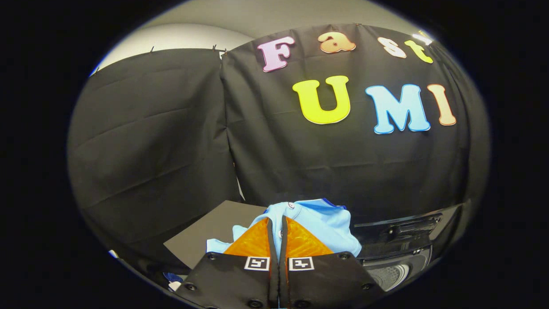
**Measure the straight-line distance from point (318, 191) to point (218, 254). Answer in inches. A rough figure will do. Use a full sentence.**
The segment joining point (318, 191) and point (218, 254) has a length of 35 in.

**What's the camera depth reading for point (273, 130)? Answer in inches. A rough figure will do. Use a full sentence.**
Along the camera's viewing axis, point (273, 130) is 35 in out.

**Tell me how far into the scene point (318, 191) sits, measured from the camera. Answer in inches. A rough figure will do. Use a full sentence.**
From where the picture was taken, point (318, 191) is about 34 in away.

